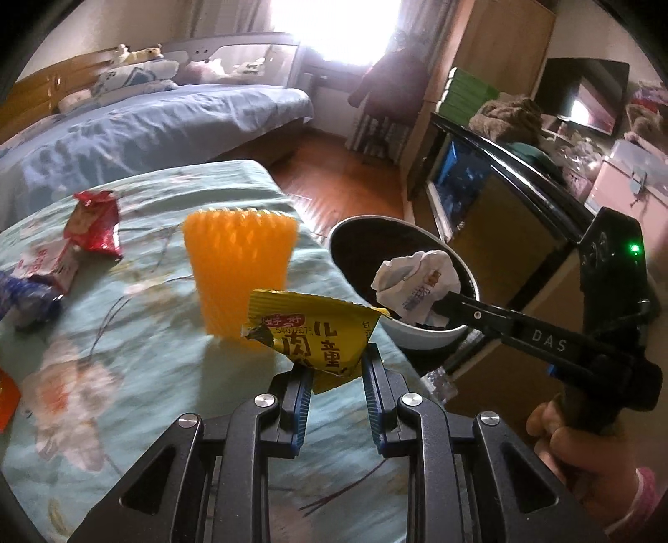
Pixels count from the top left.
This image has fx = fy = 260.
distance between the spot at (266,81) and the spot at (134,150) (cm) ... 144.1
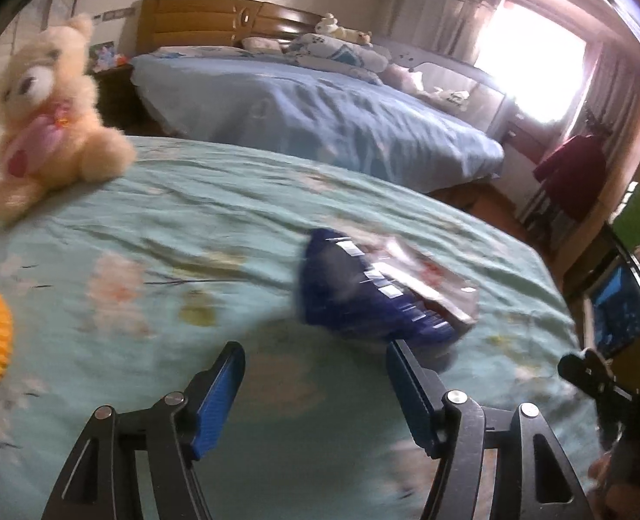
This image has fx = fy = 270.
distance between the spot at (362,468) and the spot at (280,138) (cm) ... 35.5
